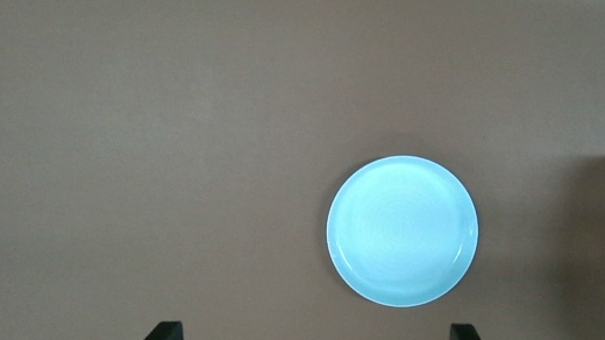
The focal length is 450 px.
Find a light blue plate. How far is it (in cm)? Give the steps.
Pixel: (401, 217)
Edges: (327, 231), (477, 231)
Apparent size = 477 − 327 = 150 px
Physical size ≈ 18.6 cm
Distance = focal length × physical size / apparent size = 450 × 18.6 / 150 = 55.8 cm
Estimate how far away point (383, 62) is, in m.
0.569
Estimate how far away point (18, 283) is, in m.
0.563
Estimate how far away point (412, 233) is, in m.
0.568
